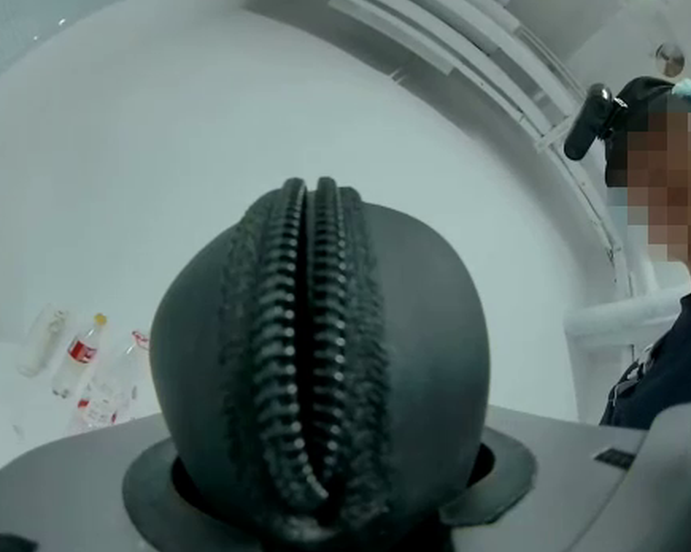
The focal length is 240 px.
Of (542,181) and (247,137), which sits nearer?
(247,137)

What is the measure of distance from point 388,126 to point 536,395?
146.8 centimetres

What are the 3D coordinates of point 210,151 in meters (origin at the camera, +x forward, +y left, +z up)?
(0.671, 0.441, 0.414)

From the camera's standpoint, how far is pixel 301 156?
2.584 feet

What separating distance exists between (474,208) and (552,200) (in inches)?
45.83

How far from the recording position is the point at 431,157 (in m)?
1.05

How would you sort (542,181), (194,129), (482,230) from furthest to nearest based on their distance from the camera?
(542,181) → (482,230) → (194,129)

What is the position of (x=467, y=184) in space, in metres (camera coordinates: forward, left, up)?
(1.098, -0.616, 0.458)

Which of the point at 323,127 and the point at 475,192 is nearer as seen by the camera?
the point at 323,127

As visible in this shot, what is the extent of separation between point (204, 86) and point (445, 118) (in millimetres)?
1293

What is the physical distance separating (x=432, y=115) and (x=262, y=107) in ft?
3.14

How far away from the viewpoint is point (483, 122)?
4.726 feet

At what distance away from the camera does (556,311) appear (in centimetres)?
114.7

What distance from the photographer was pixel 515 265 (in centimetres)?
107.1

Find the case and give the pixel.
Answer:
(412, 333)

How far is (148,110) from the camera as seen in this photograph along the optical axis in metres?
0.62

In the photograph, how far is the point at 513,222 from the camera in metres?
1.17

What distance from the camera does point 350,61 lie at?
3.633 ft
